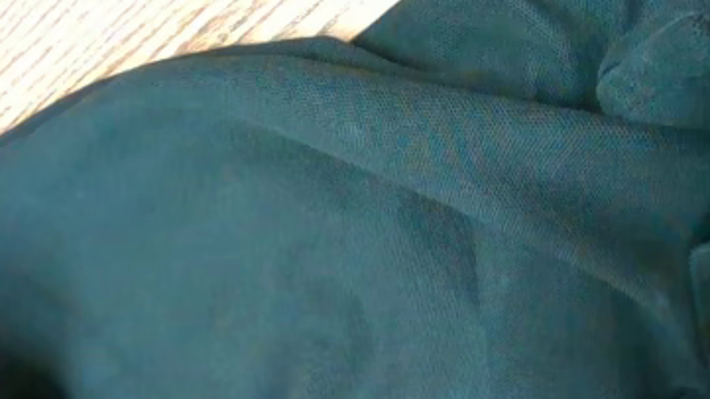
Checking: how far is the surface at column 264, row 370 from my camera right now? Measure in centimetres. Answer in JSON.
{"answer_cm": 23.2}
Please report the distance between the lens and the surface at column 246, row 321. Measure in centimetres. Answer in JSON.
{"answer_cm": 23.4}
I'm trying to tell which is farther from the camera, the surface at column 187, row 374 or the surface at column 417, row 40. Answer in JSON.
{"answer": "surface at column 187, row 374"}
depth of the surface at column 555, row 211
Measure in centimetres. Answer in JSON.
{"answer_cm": 15.9}
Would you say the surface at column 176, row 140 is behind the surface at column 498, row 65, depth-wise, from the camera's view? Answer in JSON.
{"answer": true}
